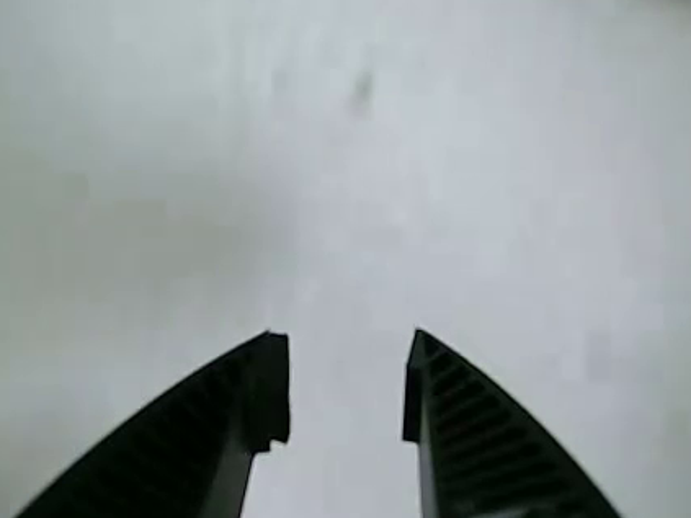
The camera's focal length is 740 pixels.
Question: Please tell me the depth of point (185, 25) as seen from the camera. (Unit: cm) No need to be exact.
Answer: 19cm

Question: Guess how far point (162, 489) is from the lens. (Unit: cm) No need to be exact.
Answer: 10cm

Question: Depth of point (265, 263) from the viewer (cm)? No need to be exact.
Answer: 19cm

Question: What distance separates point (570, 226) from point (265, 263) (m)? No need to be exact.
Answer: 0.08m

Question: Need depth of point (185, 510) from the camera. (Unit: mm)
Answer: 92mm

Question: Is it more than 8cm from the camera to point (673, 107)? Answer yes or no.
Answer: Yes

